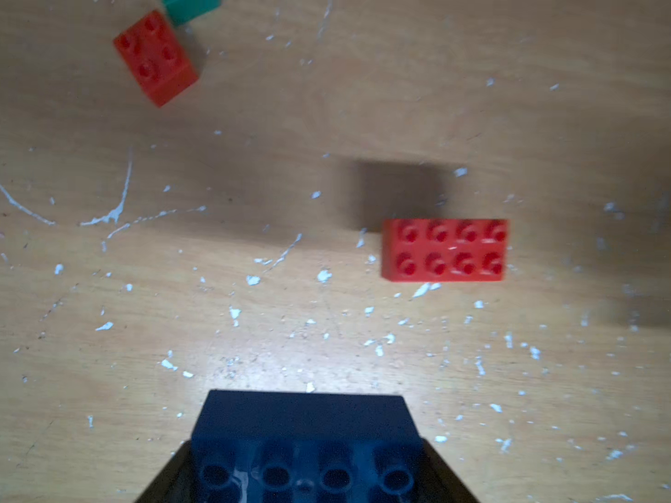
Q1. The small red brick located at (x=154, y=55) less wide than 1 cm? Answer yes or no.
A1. No.

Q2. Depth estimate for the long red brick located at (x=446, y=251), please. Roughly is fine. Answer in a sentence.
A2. The distance from the camera to the long red brick located at (x=446, y=251) is 16 cm.

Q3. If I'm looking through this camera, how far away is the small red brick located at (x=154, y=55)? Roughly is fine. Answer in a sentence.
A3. The depth of the small red brick located at (x=154, y=55) is 17 cm.

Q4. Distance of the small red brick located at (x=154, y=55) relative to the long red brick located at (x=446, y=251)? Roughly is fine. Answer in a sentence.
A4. The estimated distance from the small red brick located at (x=154, y=55) to the long red brick located at (x=446, y=251) is 19 cm.

